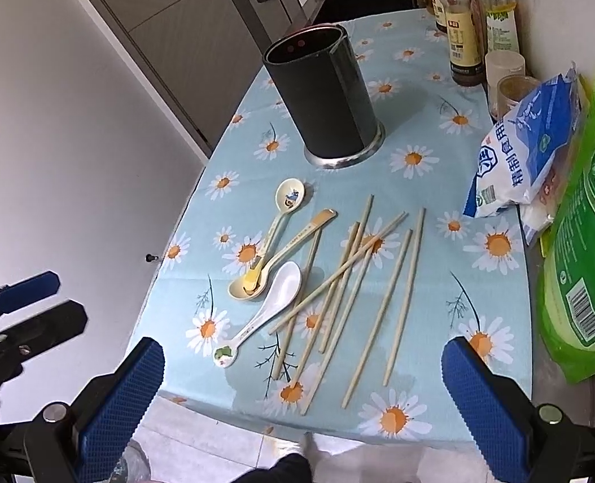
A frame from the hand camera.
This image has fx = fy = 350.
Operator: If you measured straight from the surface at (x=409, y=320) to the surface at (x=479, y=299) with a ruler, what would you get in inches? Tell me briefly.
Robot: Straight line: 2.7 inches.
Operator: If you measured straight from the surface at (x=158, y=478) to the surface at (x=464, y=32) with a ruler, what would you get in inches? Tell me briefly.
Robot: Straight line: 68.1 inches.
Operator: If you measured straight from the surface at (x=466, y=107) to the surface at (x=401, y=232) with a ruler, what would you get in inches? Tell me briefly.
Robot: Straight line: 9.2 inches.
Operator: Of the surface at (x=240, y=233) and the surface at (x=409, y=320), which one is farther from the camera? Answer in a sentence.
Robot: That would be the surface at (x=240, y=233).
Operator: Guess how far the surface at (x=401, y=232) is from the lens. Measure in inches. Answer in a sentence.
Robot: I'd say 14.2 inches.
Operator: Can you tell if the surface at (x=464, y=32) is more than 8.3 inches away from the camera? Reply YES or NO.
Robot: YES
